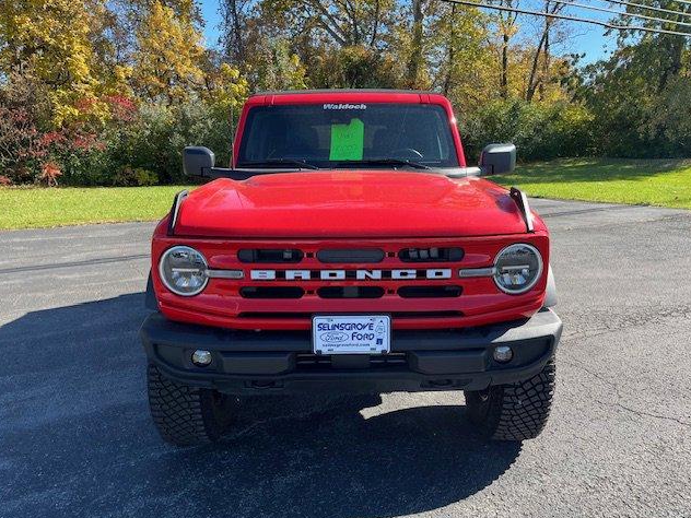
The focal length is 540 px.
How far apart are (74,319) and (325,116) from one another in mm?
3147

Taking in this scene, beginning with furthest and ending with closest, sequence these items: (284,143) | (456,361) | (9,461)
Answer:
(284,143)
(9,461)
(456,361)

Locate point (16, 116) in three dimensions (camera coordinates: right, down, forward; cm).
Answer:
(-1199, -521, 1974)

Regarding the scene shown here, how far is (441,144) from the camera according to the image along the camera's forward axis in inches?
147

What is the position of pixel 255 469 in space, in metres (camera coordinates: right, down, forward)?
(-0.45, 1.04, 2.67)

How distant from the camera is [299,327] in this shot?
2.30 m

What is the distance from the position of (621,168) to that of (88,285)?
77.0ft

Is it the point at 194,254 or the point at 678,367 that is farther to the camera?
the point at 678,367

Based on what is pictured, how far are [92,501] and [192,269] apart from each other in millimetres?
1160

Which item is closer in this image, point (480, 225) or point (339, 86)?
point (480, 225)

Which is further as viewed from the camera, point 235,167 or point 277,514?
point 235,167

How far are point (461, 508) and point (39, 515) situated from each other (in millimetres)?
1839

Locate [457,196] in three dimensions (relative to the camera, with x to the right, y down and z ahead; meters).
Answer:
(0.56, -0.31, 2.69)

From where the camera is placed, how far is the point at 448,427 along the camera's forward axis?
304 cm

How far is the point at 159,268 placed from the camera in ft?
7.66

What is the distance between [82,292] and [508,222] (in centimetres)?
518

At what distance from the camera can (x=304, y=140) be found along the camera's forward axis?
12.1ft

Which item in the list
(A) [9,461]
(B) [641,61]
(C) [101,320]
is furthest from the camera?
(B) [641,61]

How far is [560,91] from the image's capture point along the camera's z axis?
42117 mm

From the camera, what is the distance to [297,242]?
2.24 m

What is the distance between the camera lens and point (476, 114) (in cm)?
2847

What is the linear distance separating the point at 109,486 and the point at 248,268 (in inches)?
50.1

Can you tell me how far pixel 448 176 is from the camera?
3435mm
